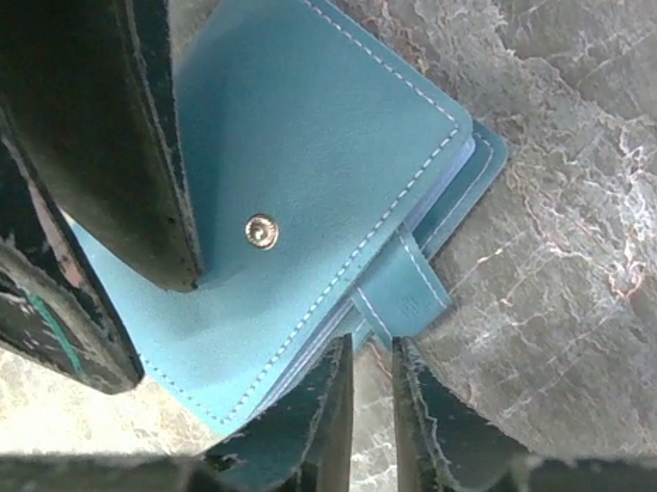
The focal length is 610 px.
Compute the depth difference, the surface at x=201, y=4 minus the surface at x=14, y=264. Reply in plain English. Relative to the surface at x=14, y=264, the surface at x=201, y=4 is further back by 7.8 cm.
the camera and the surface at x=576, y=411 less than 20 cm apart? True or false? true
28 cm — is the surface at x=315, y=326 closer than that to the camera? True or false? true
Could you estimate how far the surface at x=442, y=315 is from the camera? Reply in plain English. The z-distance from the camera to the surface at x=442, y=315 is 16.6 cm.
distance camera the surface at x=574, y=59
Reply in plain English. The camera sees the surface at x=574, y=59 at a depth of 15.3 cm.
If I drew a straight line from the surface at x=442, y=315 to the surface at x=14, y=264, how long would it be? Reply in plain English. The distance of the surface at x=442, y=315 from the surface at x=14, y=264 is about 10.8 cm.
How far does the camera sit from the surface at x=374, y=290? Reply in plain English. In this image, the depth of the surface at x=374, y=290 is roughly 15.0 cm.
Measure how far the surface at x=574, y=59 and the surface at x=374, y=290 are from each other. Reply in plain English. The estimated distance from the surface at x=374, y=290 to the surface at x=574, y=59 is 7.8 cm.
